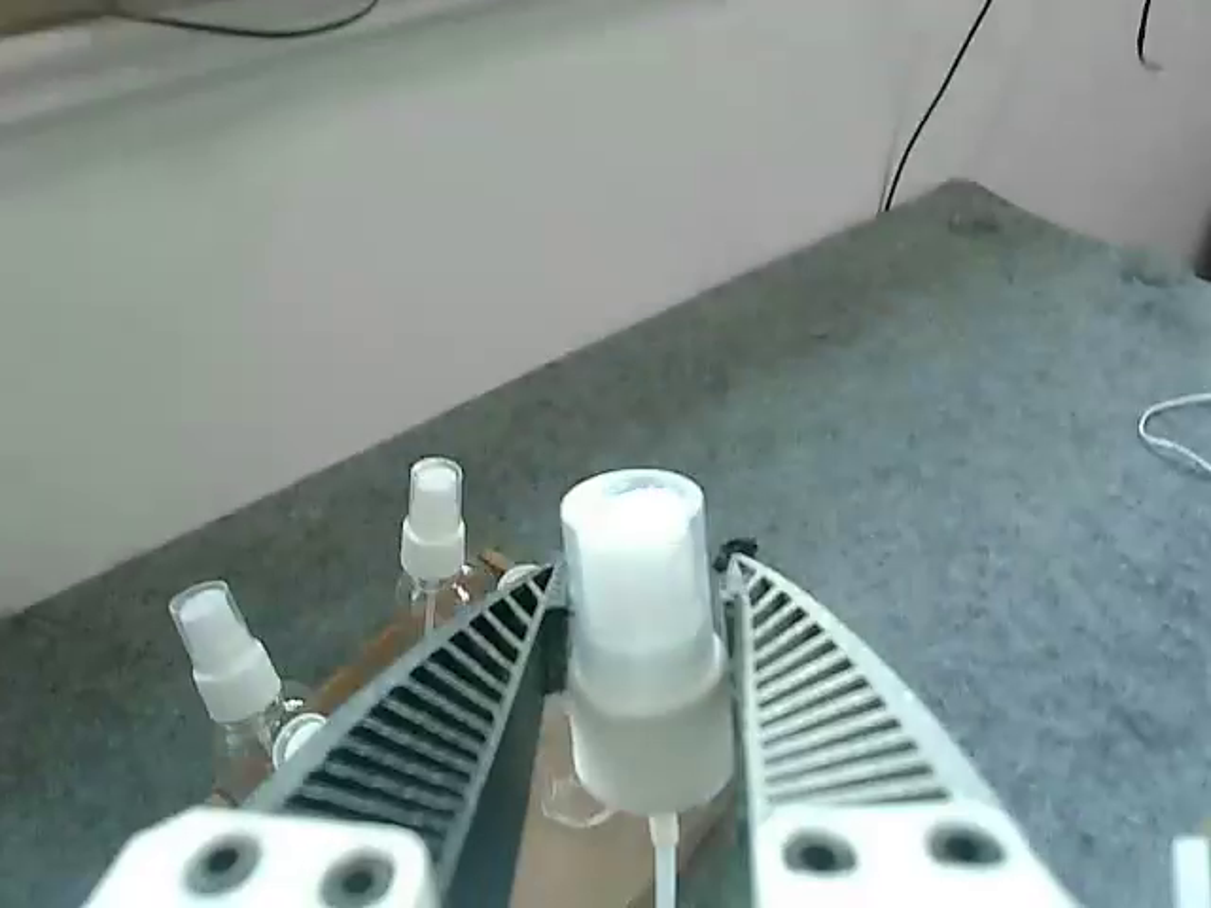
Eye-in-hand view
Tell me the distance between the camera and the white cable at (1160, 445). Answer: about 47.7 cm
